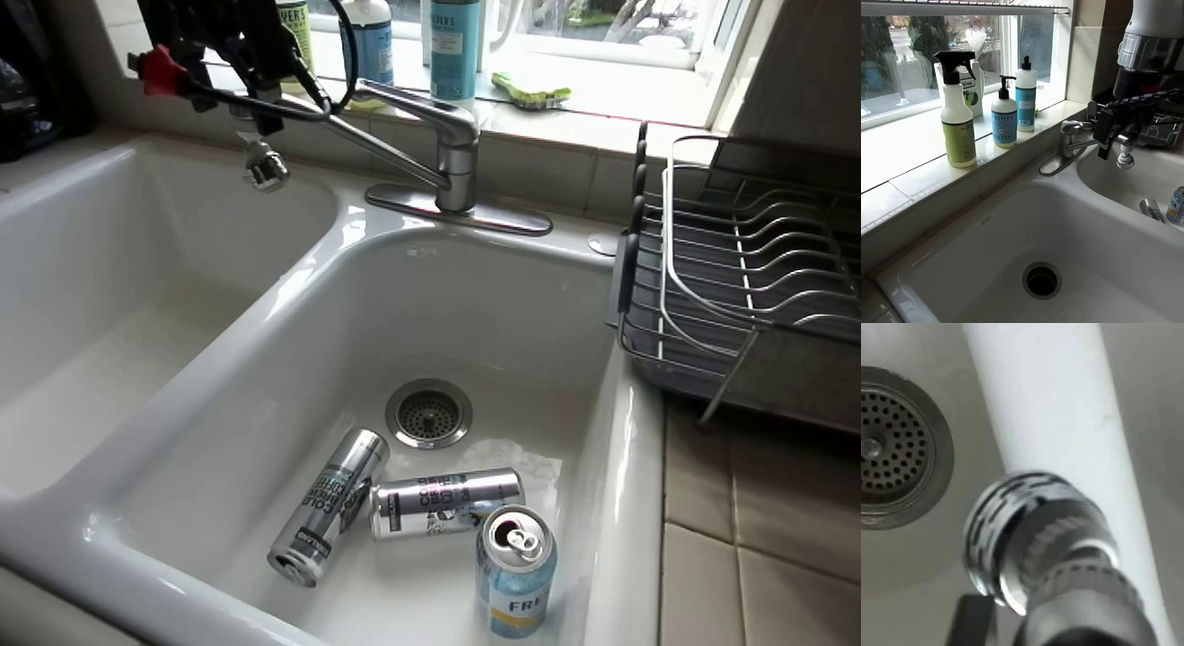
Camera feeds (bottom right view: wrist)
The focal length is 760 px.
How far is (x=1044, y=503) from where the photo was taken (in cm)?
18.7

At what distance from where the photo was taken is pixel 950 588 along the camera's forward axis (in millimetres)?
547

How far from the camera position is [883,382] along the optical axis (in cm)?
51.8

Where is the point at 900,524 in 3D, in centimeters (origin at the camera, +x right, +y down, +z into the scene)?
(-8.7, 2.9, 54.7)

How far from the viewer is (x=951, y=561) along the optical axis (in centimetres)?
55.2

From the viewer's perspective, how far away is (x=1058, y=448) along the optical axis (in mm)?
315

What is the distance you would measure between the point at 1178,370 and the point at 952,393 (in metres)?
0.167

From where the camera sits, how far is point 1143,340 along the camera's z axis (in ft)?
1.798

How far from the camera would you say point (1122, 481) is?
1.060 ft

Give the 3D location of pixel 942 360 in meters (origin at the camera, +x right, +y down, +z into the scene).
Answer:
(-0.052, -0.080, 0.507)

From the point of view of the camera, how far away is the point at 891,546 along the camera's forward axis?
551mm

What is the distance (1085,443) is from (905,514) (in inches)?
10.19

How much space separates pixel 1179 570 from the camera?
0.593 metres

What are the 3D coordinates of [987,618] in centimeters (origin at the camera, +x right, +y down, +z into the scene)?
(-0.7, 2.6, 14.4)
